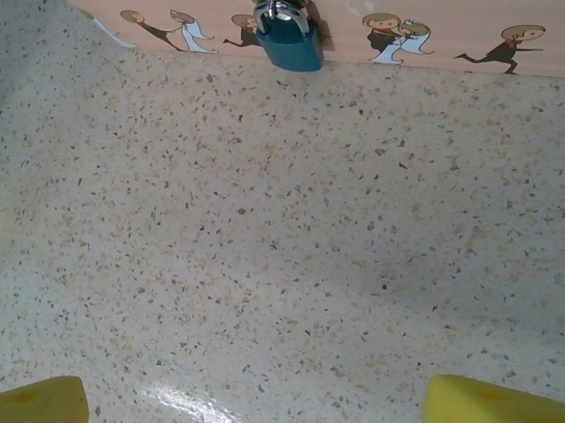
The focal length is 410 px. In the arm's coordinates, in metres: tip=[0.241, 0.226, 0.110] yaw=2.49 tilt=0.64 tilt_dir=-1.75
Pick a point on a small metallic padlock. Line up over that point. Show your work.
Small metallic padlock: pixel (286, 33)
Spot straight below the gripper: (323, 342)
Gap right in the picture ≈ -0.005 m
Gap up in the picture ≈ 0.125 m
Picture right, in the arm's axes = (cos(yaw), sin(yaw)) = (cos(2.49), sin(2.49)) = (-0.795, 0.606)
Picture up, in the arm's axes = (-sin(yaw), cos(yaw)) = (-0.606, -0.795)
Move = gap right × picture right + gap up × picture up = -0.005 × (-0.795, 0.606) + 0.125 × (-0.606, -0.795) = (-0.072, -0.102) m
Target = tip + move = (0.241, 0.226) + (-0.072, -0.102) = (0.169, 0.124) m
Distance to move = √((-0.072)² + (-0.102)²) = 0.125 m
Lined up already (within 0.02 m)? 0.125 ≥ 0.02, so no
